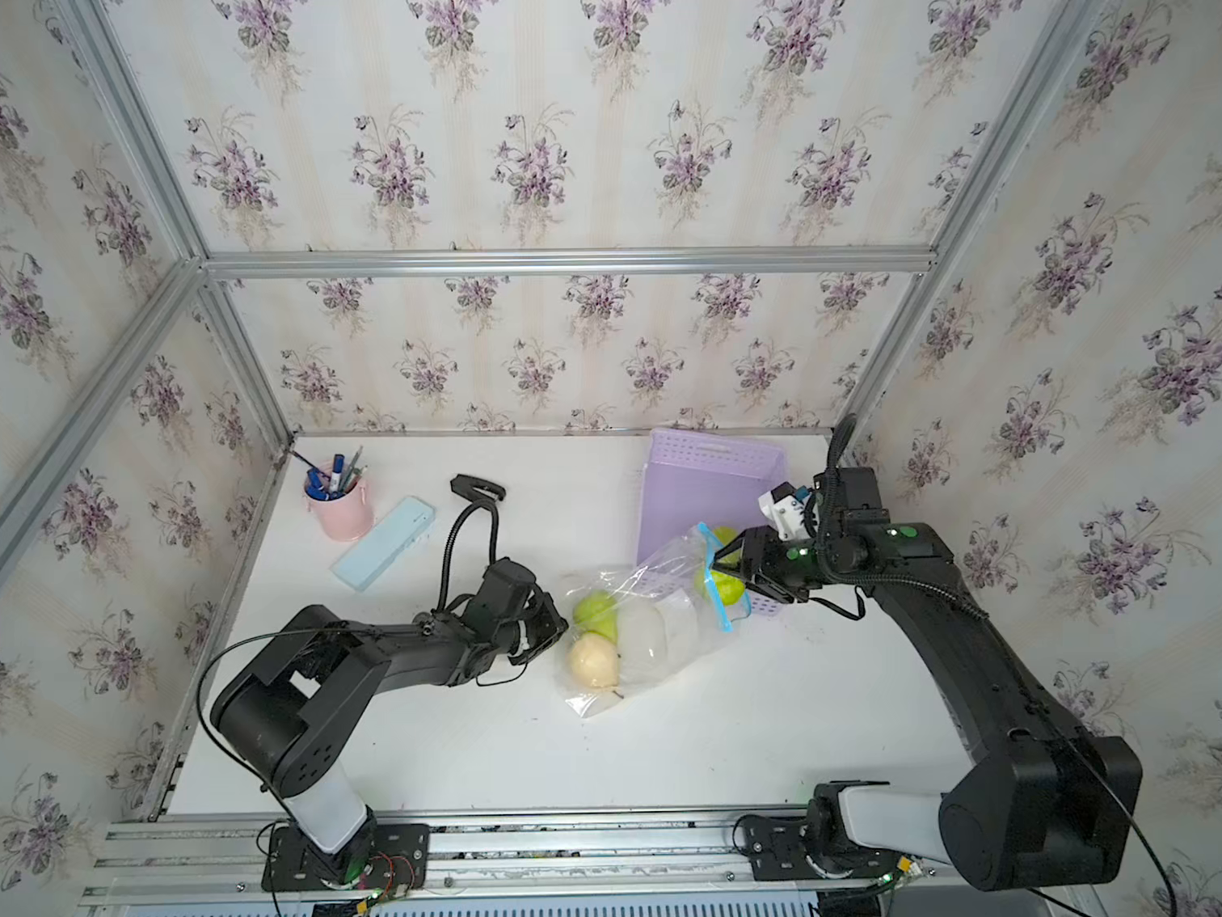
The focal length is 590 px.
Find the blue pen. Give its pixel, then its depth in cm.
(339, 460), 101.7 cm
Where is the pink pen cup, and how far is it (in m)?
(350, 516), 1.028 m
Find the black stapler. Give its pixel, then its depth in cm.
(465, 487), 111.7 cm
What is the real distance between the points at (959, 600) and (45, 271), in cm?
101.3
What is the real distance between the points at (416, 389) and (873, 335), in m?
0.886
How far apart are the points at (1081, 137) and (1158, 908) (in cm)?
91.3
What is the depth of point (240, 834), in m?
0.774
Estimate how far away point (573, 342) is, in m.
1.115
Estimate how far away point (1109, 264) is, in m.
0.713
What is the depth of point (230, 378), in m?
1.090
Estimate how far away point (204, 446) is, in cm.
100.5
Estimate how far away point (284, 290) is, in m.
1.018
